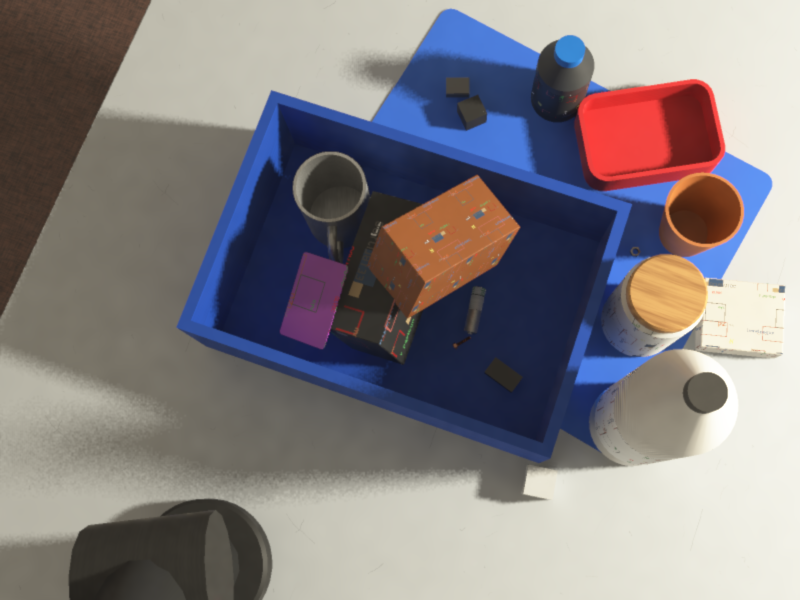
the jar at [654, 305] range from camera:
90 cm.
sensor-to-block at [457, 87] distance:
110 cm.
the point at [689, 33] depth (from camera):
111 cm.
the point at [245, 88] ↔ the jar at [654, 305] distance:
53 cm.
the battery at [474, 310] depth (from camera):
104 cm.
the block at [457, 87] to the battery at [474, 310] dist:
26 cm.
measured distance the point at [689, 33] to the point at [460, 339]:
44 cm.
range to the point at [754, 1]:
112 cm.
